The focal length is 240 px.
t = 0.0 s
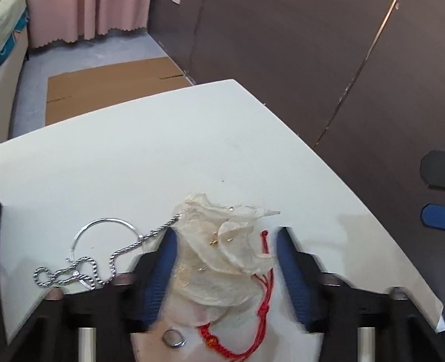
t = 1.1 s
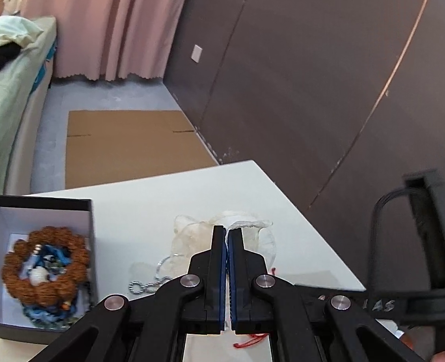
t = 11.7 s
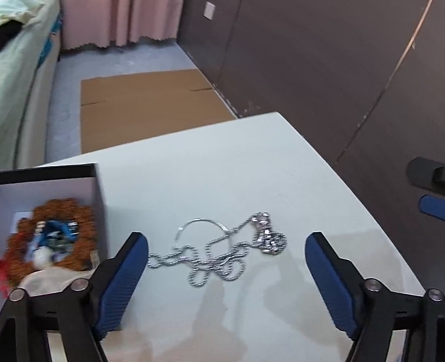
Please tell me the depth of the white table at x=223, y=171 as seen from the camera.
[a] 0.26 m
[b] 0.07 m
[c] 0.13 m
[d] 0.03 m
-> [a] 0.26 m
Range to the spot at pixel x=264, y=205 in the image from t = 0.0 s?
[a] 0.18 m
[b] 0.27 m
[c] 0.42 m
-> [a] 0.18 m
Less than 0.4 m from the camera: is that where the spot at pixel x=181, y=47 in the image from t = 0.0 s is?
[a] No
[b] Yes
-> [a] No
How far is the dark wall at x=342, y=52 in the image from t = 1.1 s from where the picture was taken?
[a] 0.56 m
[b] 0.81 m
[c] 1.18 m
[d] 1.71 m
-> [a] 0.56 m
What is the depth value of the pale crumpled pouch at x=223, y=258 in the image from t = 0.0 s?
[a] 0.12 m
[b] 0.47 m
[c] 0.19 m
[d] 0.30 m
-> [a] 0.12 m
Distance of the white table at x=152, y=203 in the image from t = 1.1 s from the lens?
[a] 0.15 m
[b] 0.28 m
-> [b] 0.28 m
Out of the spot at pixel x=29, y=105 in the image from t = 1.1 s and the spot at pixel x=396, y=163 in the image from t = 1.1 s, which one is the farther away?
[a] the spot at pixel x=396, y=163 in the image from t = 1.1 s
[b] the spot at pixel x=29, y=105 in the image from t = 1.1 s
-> [b] the spot at pixel x=29, y=105 in the image from t = 1.1 s
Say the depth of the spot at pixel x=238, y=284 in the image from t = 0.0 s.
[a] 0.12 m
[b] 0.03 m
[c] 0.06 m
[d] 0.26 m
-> [a] 0.12 m
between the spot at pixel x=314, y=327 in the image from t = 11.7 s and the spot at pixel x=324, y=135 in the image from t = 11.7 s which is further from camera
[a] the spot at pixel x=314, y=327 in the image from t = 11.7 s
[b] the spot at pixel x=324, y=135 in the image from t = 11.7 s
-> [b] the spot at pixel x=324, y=135 in the image from t = 11.7 s
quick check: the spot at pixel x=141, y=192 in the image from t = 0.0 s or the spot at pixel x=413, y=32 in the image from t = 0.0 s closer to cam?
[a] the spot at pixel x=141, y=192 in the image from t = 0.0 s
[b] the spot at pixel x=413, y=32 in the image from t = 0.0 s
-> [a] the spot at pixel x=141, y=192 in the image from t = 0.0 s
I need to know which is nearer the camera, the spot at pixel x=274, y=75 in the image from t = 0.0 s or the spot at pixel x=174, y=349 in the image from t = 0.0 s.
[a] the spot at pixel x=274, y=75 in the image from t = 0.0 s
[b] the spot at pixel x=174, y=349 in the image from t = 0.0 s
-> [b] the spot at pixel x=174, y=349 in the image from t = 0.0 s
